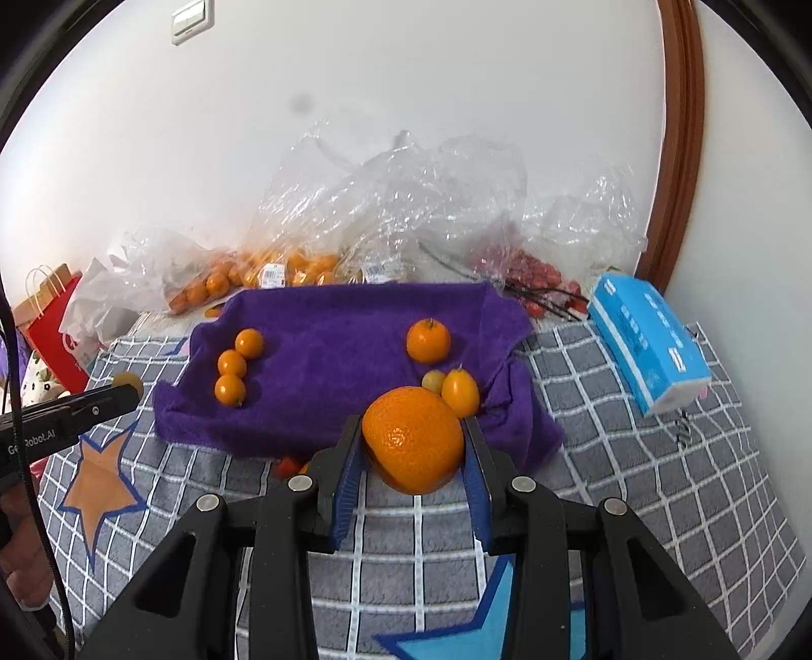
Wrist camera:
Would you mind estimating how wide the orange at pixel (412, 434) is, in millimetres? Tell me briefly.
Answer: The orange at pixel (412, 434) measures 33 mm across.
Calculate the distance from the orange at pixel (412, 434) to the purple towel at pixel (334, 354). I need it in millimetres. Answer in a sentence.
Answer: The segment joining the orange at pixel (412, 434) and the purple towel at pixel (334, 354) has a length of 242 mm.
